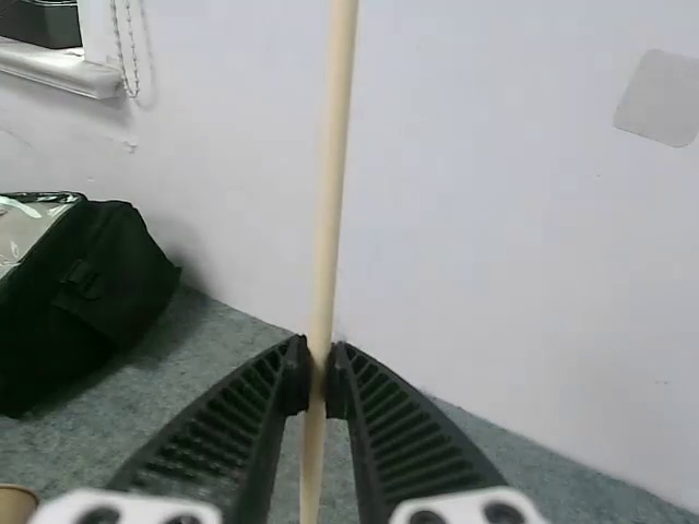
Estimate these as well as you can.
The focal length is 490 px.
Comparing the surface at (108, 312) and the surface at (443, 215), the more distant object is the surface at (108, 312).
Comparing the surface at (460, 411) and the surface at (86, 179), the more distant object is the surface at (86, 179).
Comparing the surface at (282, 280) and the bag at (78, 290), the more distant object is the surface at (282, 280).
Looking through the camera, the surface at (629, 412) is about 515 mm away.
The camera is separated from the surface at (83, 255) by 585 mm.
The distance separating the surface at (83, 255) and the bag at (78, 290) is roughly 44 mm.
